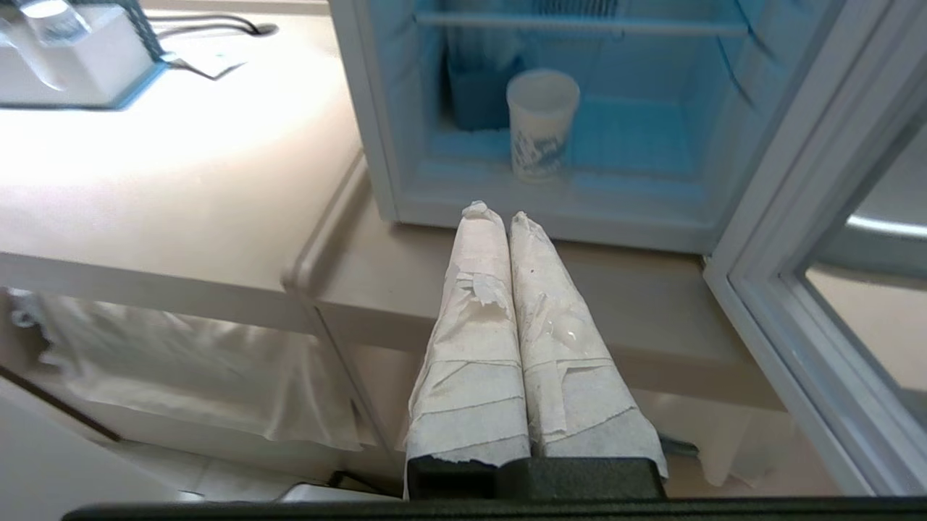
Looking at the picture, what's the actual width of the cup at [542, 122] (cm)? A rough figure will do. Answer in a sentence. From the image, the width of the cup at [542, 122] is estimated at 6 centimeters.
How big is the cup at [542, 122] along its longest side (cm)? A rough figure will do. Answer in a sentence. End to end, the cup at [542, 122] spans about 11 centimeters.
